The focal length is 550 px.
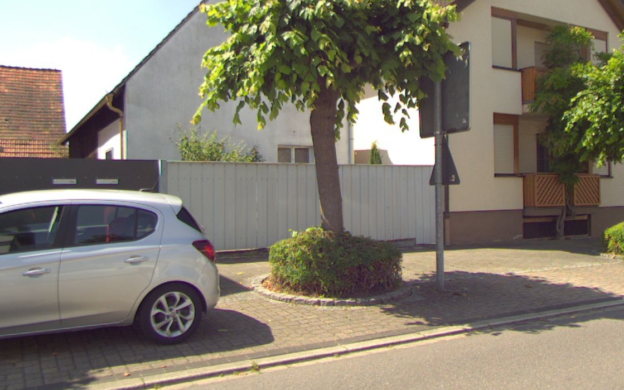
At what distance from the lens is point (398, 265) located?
987cm

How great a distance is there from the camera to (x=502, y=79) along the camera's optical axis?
14.7 m

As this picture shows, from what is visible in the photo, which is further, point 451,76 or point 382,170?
point 382,170

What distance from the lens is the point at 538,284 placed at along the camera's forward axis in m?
8.56

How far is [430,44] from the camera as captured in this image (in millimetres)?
8001

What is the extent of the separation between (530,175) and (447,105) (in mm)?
7681

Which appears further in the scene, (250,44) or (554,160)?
(554,160)

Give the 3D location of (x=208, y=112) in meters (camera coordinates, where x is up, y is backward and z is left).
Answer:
(1.98, -13.67, 2.56)

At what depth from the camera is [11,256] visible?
16.1 feet

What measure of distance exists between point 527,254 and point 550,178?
463 cm

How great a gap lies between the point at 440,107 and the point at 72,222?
18.0 feet

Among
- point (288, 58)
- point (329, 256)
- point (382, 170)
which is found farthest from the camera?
point (382, 170)

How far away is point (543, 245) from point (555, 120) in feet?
12.9

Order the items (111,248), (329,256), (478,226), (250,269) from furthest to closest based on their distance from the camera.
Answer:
1. (478,226)
2. (250,269)
3. (329,256)
4. (111,248)

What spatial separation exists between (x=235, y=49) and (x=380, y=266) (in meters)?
3.56

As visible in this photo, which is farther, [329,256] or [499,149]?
[499,149]

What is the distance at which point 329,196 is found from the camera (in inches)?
327

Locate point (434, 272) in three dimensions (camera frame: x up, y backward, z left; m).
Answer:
(-1.13, -8.35, -1.87)

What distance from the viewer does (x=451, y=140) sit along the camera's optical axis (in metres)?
13.9

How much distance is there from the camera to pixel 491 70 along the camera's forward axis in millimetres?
14546

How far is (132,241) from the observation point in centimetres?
544

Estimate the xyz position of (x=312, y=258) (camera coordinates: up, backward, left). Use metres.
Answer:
(-0.86, -7.86, -0.01)

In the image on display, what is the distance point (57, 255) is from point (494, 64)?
12.6 m
